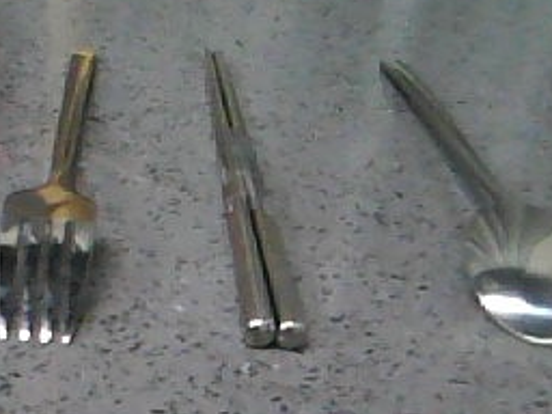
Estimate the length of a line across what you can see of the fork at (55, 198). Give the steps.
Physical size ≈ 2.0 cm
Edges: (7, 198), (87, 198)
Size in pixels = 87 - 7 = 80 px
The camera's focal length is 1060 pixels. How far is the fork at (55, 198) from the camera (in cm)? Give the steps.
Depth = focal length × physical size / size in pixels = 1060 × 2.0 / 80 = 26.5 cm
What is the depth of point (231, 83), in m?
0.382
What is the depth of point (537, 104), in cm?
38.1
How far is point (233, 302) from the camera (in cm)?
26.0
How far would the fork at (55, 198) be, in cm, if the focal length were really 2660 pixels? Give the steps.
Depth = focal length × physical size / size in pixels = 2660 × 2.0 / 80 = 66.5 cm
